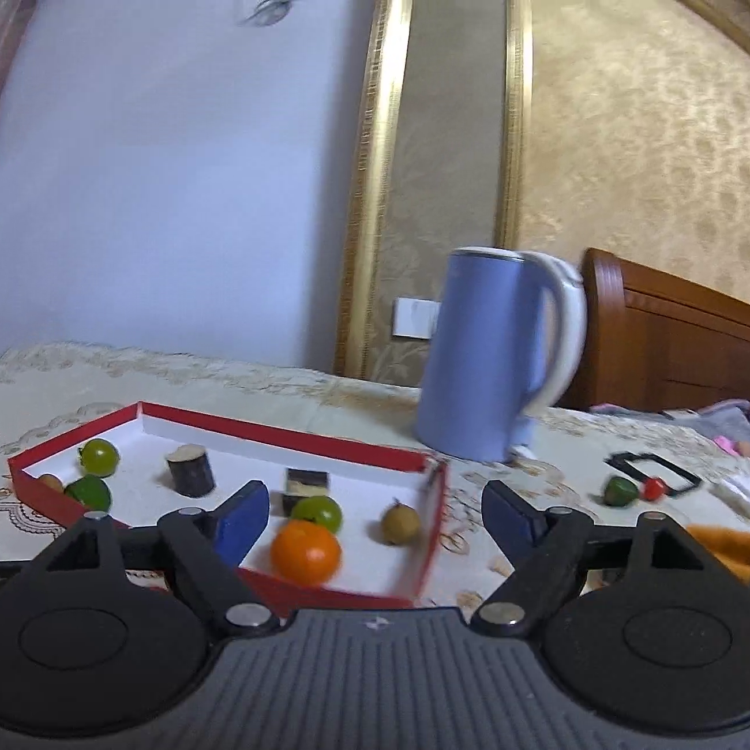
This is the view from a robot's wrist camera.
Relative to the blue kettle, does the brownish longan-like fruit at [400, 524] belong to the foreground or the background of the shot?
the foreground
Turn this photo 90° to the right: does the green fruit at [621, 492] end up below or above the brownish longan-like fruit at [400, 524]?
below
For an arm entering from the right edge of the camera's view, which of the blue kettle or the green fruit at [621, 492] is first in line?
the green fruit
